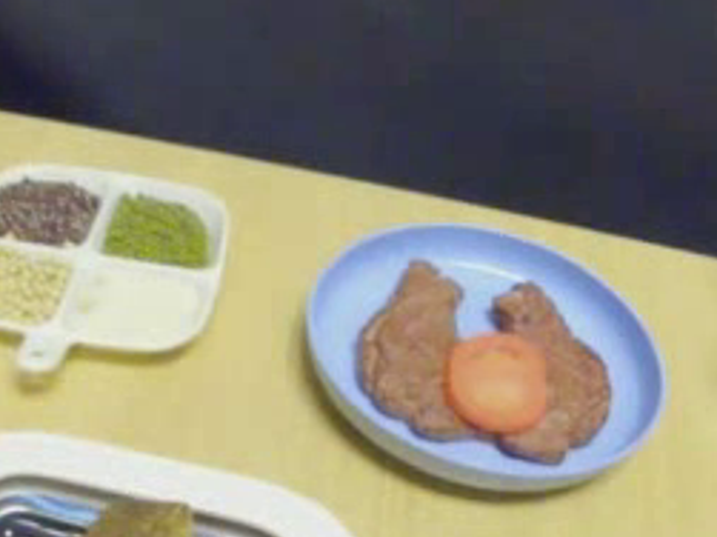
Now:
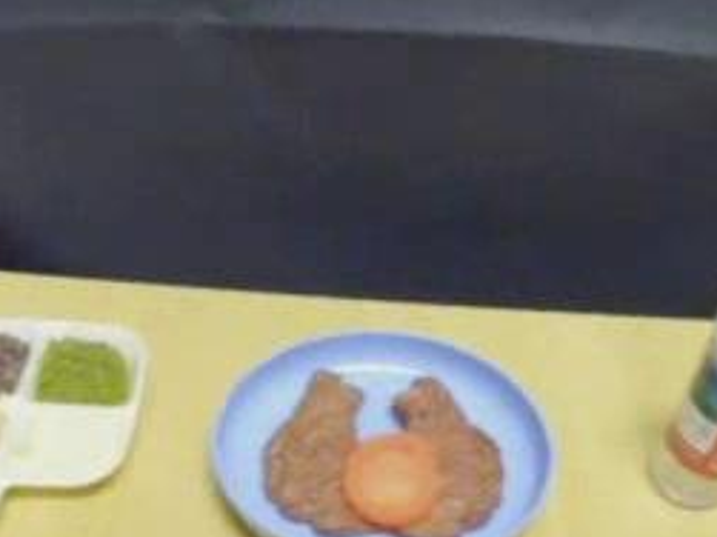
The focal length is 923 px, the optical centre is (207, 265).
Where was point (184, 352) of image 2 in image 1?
[270, 225]
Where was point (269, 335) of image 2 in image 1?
[364, 219]
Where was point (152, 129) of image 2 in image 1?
[250, 0]
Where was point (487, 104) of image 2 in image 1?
[600, 22]
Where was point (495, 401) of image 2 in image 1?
[600, 316]
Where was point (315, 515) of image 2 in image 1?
[414, 411]
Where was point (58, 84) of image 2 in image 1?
out of view
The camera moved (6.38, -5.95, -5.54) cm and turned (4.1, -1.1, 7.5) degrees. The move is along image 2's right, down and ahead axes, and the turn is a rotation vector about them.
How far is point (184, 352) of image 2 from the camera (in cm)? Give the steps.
Same point in image 1: (270, 225)
Lens distortion: too large to triangulate
Depth: about 64.1 cm
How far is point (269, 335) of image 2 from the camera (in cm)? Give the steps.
Same point in image 1: (364, 219)
Lens distortion: too large to triangulate
Depth: about 65.6 cm
